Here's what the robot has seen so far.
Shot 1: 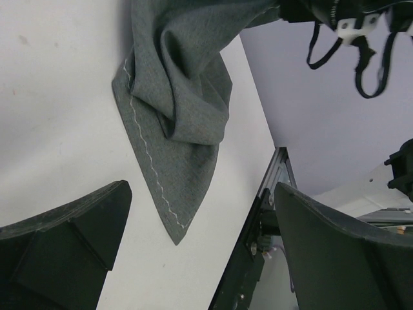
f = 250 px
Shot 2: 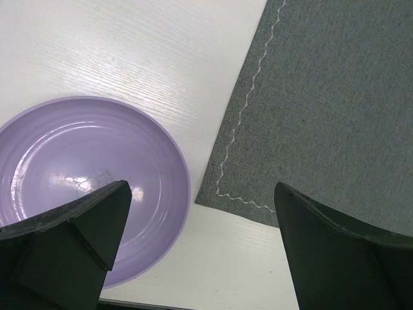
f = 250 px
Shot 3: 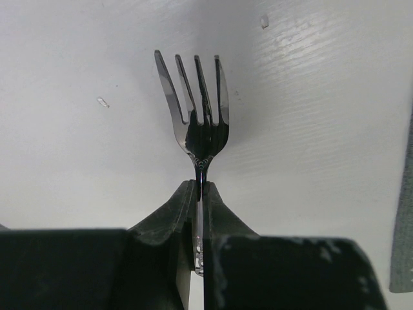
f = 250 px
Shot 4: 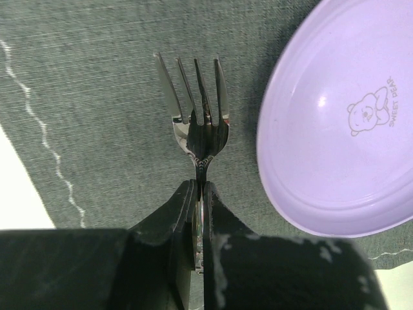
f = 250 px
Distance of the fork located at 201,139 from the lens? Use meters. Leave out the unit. 0.131
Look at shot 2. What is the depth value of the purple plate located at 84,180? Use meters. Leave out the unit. 0.266
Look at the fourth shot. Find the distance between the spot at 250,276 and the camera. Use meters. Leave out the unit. 0.030
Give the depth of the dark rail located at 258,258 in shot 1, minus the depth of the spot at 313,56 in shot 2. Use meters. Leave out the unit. 0.271
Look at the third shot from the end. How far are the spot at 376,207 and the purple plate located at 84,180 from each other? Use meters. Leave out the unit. 0.433
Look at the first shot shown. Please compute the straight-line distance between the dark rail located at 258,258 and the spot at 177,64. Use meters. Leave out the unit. 0.478
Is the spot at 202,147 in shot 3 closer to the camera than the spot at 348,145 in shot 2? yes
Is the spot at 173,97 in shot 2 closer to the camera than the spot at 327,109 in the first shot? yes
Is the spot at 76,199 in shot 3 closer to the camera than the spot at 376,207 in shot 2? yes
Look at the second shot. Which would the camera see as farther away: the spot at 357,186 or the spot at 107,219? spot at 357,186
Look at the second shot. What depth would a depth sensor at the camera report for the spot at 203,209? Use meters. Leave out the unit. 0.315
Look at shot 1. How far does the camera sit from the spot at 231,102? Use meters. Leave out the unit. 0.567
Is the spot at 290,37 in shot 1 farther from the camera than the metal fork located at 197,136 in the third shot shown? yes
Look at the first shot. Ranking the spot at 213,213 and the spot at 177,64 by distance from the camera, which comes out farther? spot at 213,213
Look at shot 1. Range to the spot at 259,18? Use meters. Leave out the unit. 0.346
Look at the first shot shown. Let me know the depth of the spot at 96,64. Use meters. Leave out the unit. 0.285
